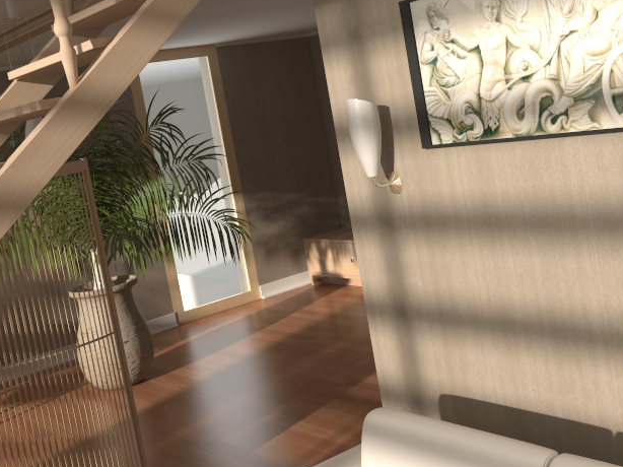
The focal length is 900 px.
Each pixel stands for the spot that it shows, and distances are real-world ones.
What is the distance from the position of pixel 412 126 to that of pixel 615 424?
1135 millimetres

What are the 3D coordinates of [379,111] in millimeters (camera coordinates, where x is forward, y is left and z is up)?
(3118, -239, 427)

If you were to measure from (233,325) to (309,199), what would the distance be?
68.7 inches

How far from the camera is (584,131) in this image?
2.42 m

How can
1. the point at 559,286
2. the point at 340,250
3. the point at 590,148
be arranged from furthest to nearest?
the point at 340,250
the point at 559,286
the point at 590,148

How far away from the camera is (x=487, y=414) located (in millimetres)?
3029

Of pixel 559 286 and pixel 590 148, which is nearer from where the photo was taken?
pixel 590 148

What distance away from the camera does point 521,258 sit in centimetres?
274

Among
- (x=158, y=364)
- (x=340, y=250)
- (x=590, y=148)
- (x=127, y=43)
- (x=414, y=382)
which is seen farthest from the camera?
(x=340, y=250)

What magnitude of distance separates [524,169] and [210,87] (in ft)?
19.3

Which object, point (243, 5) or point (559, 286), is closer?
point (559, 286)

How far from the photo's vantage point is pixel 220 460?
4721mm

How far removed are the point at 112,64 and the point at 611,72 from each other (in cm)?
151

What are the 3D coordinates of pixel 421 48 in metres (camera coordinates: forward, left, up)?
(2.86, -0.35, 0.60)

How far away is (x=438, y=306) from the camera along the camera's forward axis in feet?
10.2

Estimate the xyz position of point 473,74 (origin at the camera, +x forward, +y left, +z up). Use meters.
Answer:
(2.71, -0.49, 0.49)

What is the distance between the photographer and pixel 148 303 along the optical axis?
25.9 ft

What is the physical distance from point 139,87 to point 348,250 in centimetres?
232

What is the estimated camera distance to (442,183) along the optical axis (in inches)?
116

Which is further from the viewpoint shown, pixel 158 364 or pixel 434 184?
pixel 158 364

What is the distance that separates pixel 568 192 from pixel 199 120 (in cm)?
594

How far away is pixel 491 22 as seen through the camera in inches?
103

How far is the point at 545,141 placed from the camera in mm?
2563
